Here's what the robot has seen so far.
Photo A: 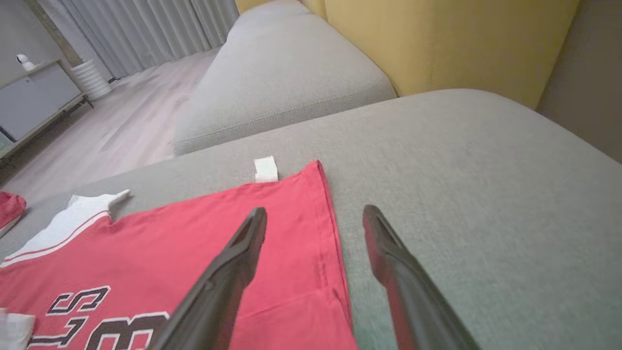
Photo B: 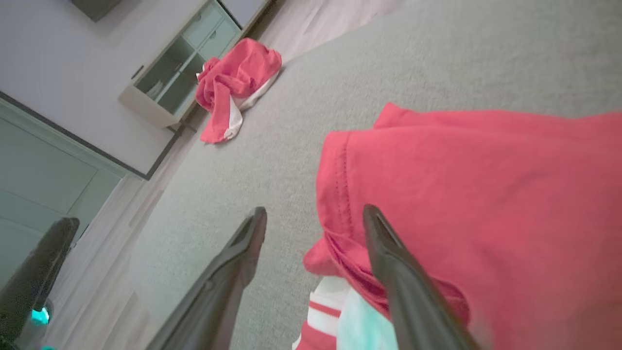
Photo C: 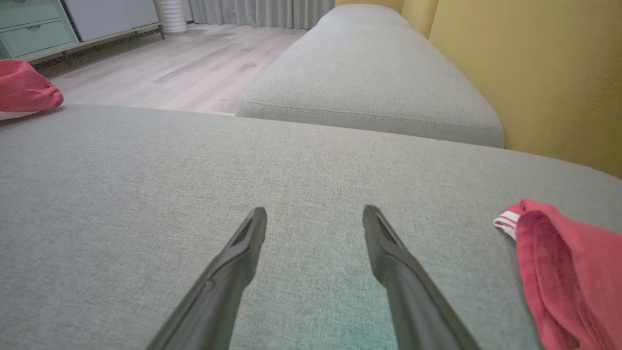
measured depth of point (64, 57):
174 centimeters
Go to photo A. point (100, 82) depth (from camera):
259 centimeters
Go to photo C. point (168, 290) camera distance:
14 centimeters
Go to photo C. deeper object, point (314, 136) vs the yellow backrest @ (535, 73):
the yellow backrest @ (535, 73)
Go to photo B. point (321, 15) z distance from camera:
158 centimeters
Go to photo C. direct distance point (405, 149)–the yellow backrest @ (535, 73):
38 centimeters
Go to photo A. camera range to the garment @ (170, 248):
24 centimeters
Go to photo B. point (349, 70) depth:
26 centimeters
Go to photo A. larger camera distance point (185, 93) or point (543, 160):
point (185, 93)
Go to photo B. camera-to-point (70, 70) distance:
152 centimeters
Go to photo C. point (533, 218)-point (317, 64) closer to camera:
point (533, 218)
